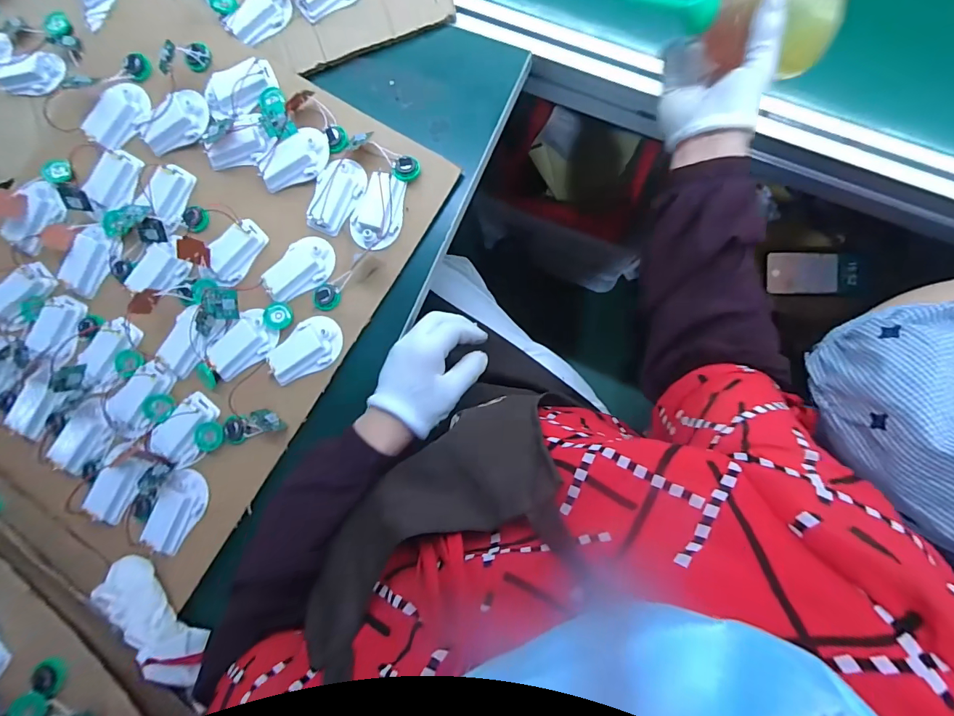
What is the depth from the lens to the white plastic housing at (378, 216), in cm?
43.2
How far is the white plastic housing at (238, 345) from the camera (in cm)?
44.5
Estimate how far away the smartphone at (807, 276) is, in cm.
71.3
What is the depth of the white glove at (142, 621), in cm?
40.1
